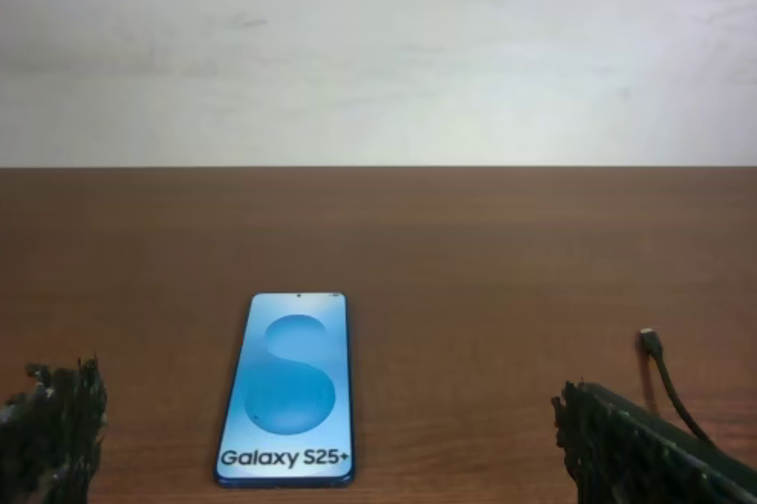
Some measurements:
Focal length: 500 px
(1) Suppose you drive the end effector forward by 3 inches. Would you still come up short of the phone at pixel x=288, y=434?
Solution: Yes.
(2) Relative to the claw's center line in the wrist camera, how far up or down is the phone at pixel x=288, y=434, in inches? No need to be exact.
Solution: 6 inches down.
